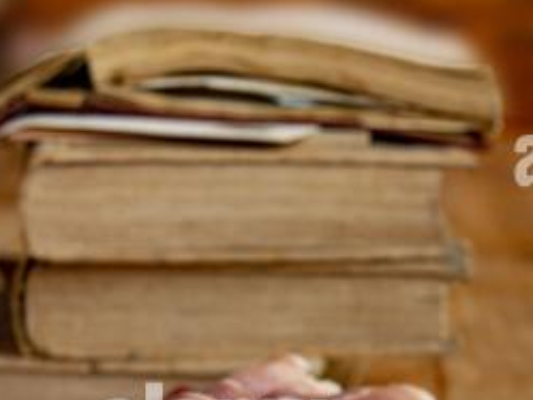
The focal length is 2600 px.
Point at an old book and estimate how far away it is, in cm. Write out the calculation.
Location: (232, 311)
Edge pixels: (13, 315), (446, 306)
Span in pixels = √((446 - 13)² + (315 - 306)²) = 433 px
Actual span ≈ 19.1 cm
Distance = focal length × actual span / span in pixels = 2600 × 19.1 / 433 = 114.7 cm
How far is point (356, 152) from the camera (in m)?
1.121
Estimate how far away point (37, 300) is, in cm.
112.6
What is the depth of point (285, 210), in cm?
112.9
